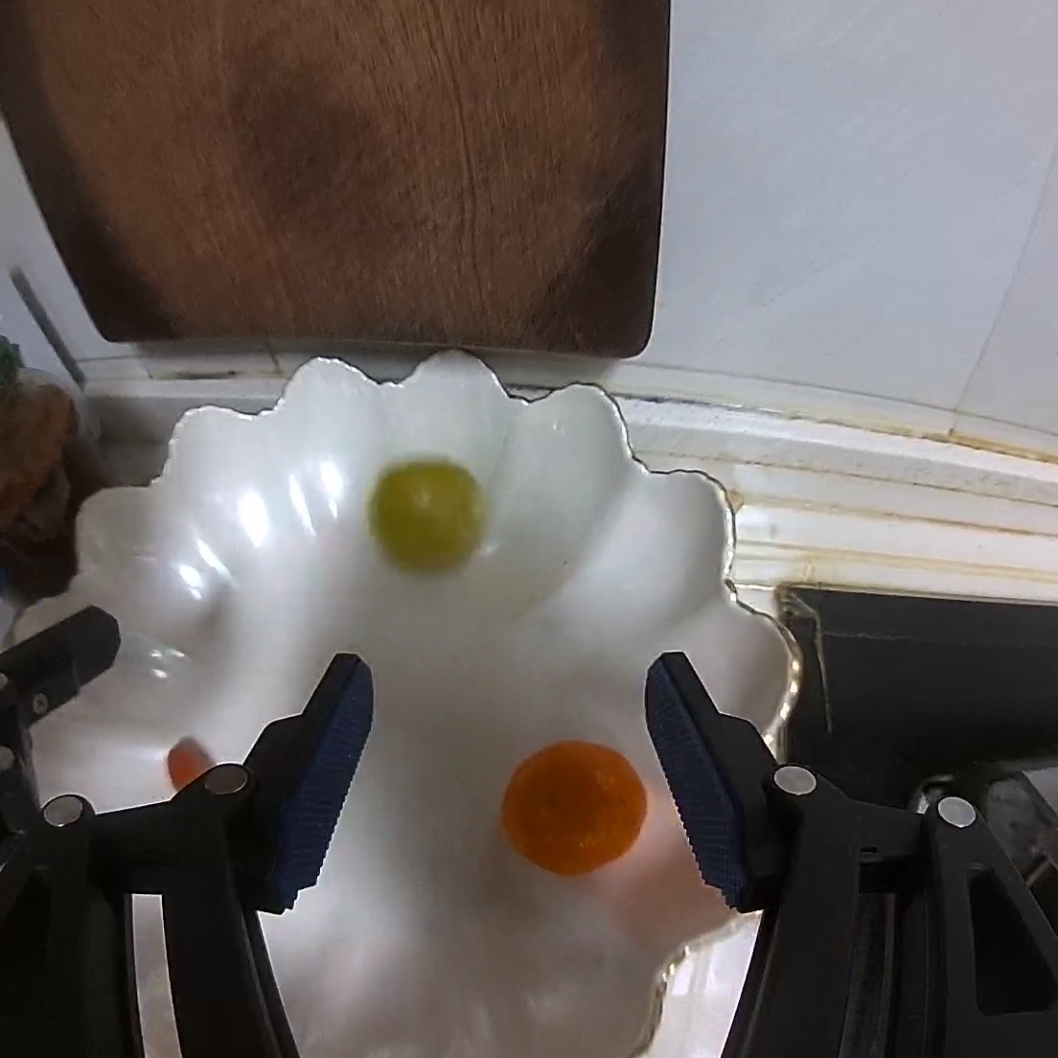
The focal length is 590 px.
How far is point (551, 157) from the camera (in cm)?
14.7
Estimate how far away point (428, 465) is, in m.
0.26
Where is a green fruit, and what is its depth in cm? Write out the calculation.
Location: (425, 514)
Opposite edges: (369, 515), (483, 515)
Size in pixels = 483 - 369 = 114 px
Physical size ≈ 5.0 cm
Depth = focal length · physical size / size in pixels = 590 · 5.0 / 114 = 25.9 cm
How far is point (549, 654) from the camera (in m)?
0.23
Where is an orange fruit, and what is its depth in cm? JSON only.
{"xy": [575, 807], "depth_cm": 15.7}
